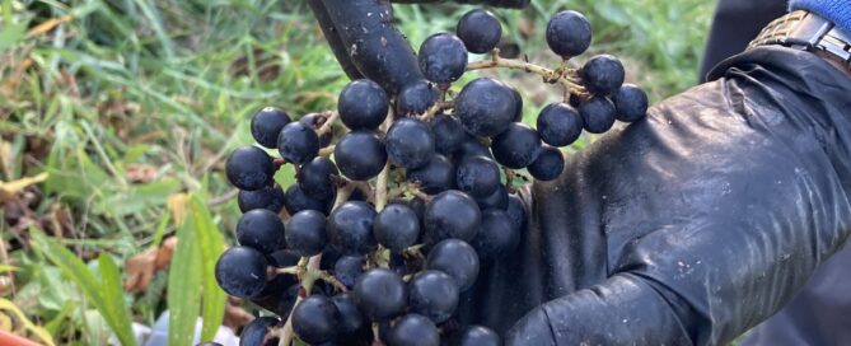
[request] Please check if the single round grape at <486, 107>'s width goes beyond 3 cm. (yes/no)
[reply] no
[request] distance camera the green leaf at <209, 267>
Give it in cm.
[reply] 54.0 cm
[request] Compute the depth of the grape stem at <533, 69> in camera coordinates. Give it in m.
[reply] 0.440 m
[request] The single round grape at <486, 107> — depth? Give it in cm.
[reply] 41.0 cm
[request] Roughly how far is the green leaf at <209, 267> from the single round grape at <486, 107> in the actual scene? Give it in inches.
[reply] 6.6 in
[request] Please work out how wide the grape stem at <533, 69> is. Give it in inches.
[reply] 0.1 in
